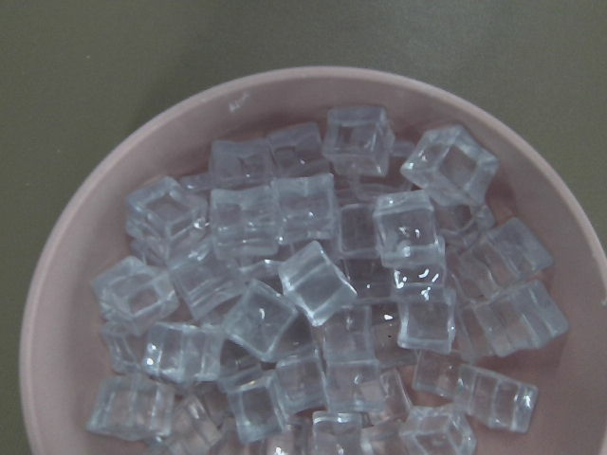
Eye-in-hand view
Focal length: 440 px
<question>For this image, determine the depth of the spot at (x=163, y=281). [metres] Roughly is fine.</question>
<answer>0.18 metres.</answer>
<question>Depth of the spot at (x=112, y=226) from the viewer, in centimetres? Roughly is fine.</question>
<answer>Roughly 17 centimetres.</answer>
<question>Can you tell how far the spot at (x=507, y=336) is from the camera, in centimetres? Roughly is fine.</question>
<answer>18 centimetres.</answer>
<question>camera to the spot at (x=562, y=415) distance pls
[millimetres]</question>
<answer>About 164 millimetres.</answer>
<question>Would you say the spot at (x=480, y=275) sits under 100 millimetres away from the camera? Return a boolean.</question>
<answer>False</answer>
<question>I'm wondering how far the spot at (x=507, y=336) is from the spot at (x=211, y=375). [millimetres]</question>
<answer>It's about 123 millimetres.</answer>
